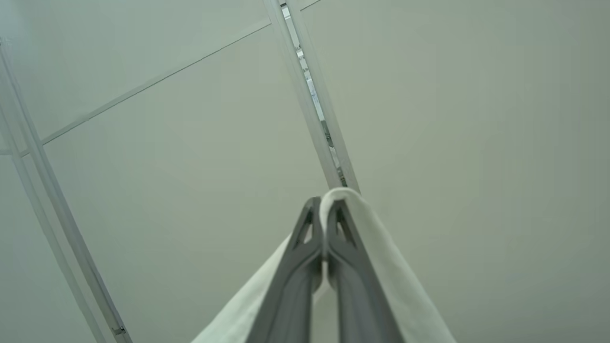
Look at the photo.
### Tell me the distance between the camera and the spot at pixel x=446, y=129. Round it. Reply in plain English.
48 centimetres or so.

### Estimate the camera's range to the spot at pixel x=125, y=97. Round it. Reply in plain English.
59 centimetres, roughly.

### From where this photo was taken, how far away is the spot at pixel x=554, y=2? Round it. Reply in plain English.
Approximately 42 centimetres.

### Need depth of the spot at pixel x=171, y=59 from the camera. Round it. Reply in plain English.
Close to 56 centimetres.

### Which of the spot at pixel x=26, y=117 and the spot at pixel x=560, y=330 is the camera farther from? Reply in plain English.
The more distant is the spot at pixel x=26, y=117.

### What distance is there between the spot at pixel x=171, y=59 and the spot at pixel x=110, y=192? Round it. Reply in plain English.
I'd say 32 centimetres.

### Does the spot at pixel x=110, y=192 sit beyond the 92 centimetres mark from the camera? (Y/N)
N

